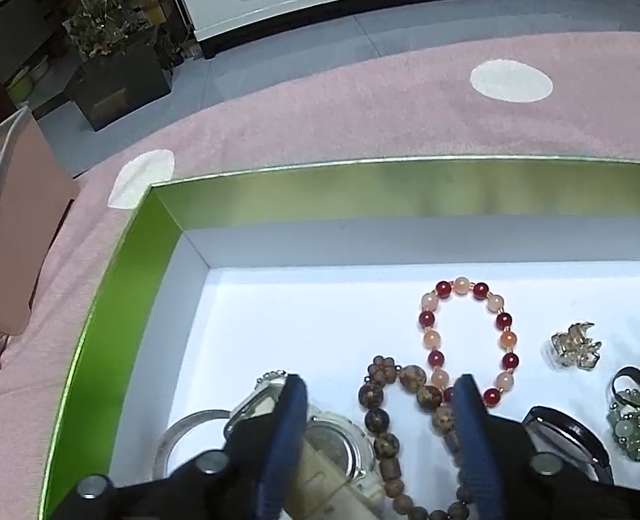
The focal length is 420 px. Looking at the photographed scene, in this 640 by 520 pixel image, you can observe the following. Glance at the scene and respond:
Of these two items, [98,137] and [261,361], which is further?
[98,137]

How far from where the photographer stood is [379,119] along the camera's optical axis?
30.0cm

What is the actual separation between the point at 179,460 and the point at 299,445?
0.107 m

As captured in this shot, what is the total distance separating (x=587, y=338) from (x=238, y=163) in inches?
10.19

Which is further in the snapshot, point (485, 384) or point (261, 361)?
point (261, 361)

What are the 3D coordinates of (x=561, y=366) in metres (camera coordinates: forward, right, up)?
(0.163, 0.109, -0.049)

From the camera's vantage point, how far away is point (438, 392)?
168 millimetres

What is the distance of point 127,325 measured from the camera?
0.175 metres

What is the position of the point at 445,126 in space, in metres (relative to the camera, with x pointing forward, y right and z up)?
(0.281, 0.088, 0.098)

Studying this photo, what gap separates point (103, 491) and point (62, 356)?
0.222 m

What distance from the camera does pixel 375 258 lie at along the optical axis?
0.702 feet

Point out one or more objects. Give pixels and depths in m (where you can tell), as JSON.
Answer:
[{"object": "silver bangle", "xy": [182, 438]}, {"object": "cream-strap watch", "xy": [337, 479], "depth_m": 0.109}, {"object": "brown wooden bead bracelet", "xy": [412, 445]}, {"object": "black band", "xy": [571, 438]}, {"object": "gold brooch", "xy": [576, 347], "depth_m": 0.153}, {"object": "green box", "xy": [121, 283], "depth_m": 0.172}]

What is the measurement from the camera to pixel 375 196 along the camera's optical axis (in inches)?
7.02

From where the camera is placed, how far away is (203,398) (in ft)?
0.650

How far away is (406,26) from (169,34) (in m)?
0.968

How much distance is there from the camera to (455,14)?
1365 millimetres

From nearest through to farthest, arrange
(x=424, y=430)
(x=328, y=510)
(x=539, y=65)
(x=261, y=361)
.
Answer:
(x=328, y=510) → (x=424, y=430) → (x=261, y=361) → (x=539, y=65)

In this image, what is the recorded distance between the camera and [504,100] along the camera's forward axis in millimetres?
288
